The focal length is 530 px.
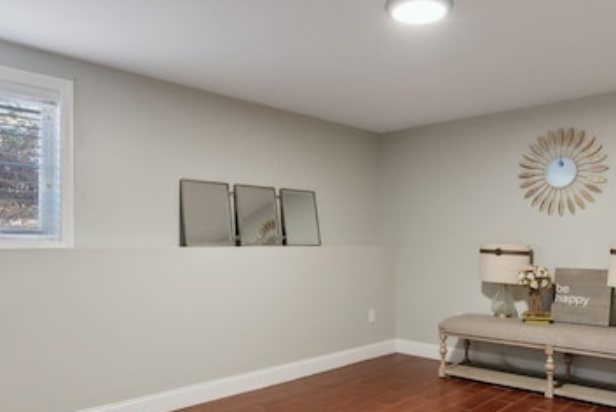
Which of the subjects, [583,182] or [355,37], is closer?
[355,37]

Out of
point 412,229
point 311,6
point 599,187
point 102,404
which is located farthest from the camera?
point 412,229

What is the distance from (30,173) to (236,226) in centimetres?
146

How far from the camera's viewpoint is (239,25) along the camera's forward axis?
2900mm

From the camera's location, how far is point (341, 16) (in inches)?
108

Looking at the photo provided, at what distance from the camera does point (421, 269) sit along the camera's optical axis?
203 inches

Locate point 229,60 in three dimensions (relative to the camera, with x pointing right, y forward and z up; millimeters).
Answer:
(-473, 3435, 896)

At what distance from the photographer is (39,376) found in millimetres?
3082

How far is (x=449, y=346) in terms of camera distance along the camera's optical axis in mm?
4816

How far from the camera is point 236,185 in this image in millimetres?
4263

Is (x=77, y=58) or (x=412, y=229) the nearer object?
(x=77, y=58)

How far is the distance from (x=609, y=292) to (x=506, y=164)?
137 centimetres

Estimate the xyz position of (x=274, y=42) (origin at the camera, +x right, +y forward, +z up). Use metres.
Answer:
(-0.17, 3.13, 0.92)

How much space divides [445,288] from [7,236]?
140 inches

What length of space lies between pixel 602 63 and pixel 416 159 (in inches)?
85.2

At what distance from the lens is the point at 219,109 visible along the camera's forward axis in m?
4.23

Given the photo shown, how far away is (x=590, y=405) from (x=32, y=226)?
3858 millimetres

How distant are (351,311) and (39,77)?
10.2 ft

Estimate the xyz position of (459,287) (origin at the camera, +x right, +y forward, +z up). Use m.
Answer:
(1.43, 4.81, -0.77)

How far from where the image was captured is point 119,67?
362 centimetres

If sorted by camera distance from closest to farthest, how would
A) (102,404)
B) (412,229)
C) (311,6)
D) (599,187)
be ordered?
(311,6) → (102,404) → (599,187) → (412,229)

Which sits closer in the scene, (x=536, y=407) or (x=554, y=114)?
(x=536, y=407)

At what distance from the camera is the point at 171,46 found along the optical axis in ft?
10.6
